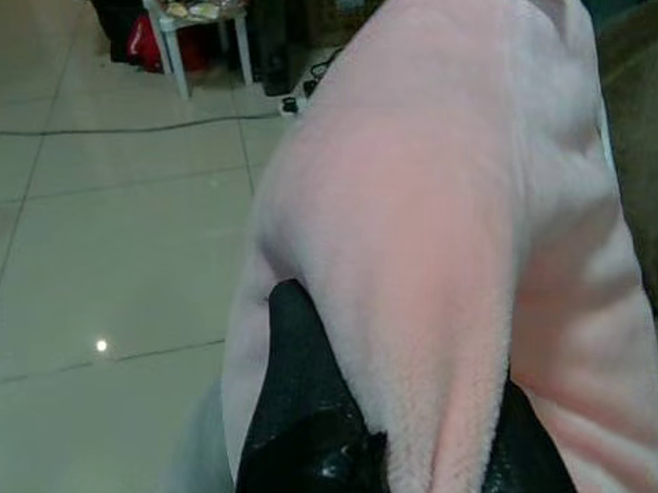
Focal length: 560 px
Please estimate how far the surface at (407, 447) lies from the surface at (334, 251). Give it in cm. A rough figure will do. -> ~3 cm
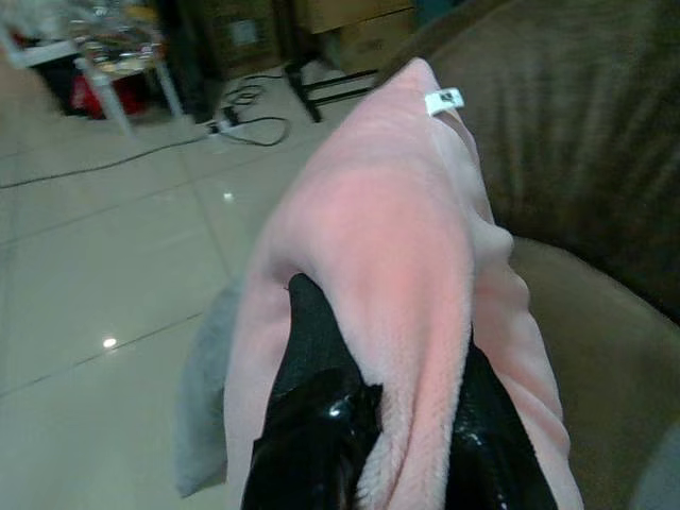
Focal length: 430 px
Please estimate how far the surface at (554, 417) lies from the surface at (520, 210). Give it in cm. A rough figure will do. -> ~53 cm
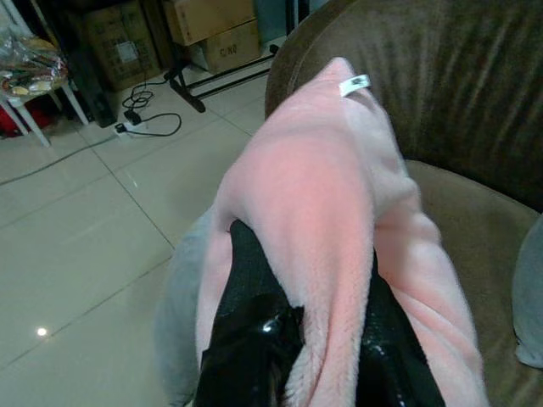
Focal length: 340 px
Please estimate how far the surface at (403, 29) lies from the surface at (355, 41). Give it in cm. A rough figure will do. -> ~9 cm
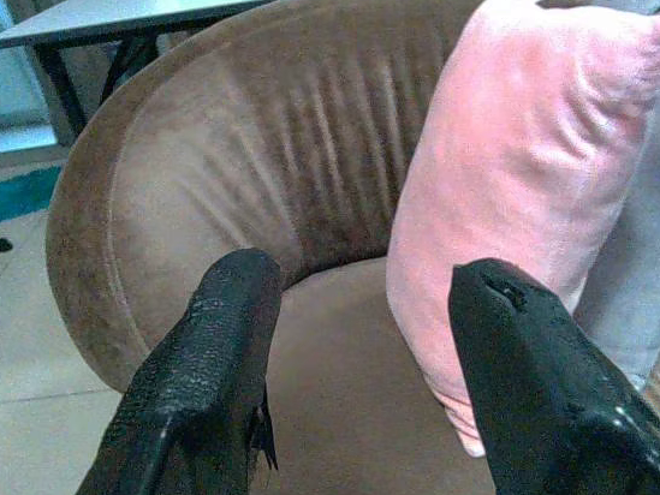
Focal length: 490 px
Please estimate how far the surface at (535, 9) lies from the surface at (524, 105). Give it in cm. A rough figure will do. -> ~10 cm
